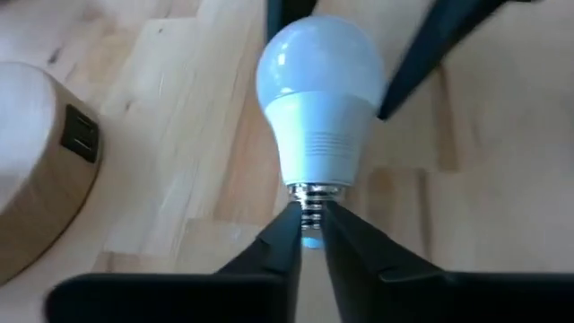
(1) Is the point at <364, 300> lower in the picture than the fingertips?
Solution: yes
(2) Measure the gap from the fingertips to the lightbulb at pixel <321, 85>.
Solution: 49 mm
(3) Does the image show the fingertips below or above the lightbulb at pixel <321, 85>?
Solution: below
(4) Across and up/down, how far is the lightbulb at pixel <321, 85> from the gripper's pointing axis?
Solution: 2 mm to the right; 45 mm up
